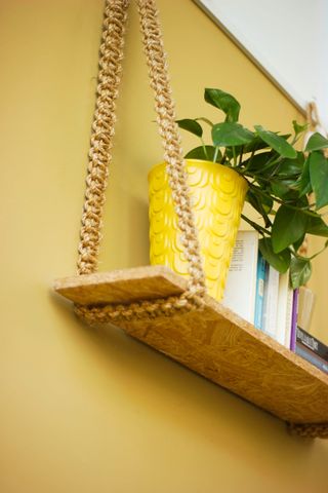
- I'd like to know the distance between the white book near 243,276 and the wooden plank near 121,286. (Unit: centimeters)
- 29.4 cm.
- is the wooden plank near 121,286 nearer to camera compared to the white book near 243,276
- Yes.
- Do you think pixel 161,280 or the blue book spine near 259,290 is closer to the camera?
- Pixel 161,280.
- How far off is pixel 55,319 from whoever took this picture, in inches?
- 59.7 in.
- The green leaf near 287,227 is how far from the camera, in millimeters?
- 1671 mm.
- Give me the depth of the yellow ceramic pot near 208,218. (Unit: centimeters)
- 159.2 cm.
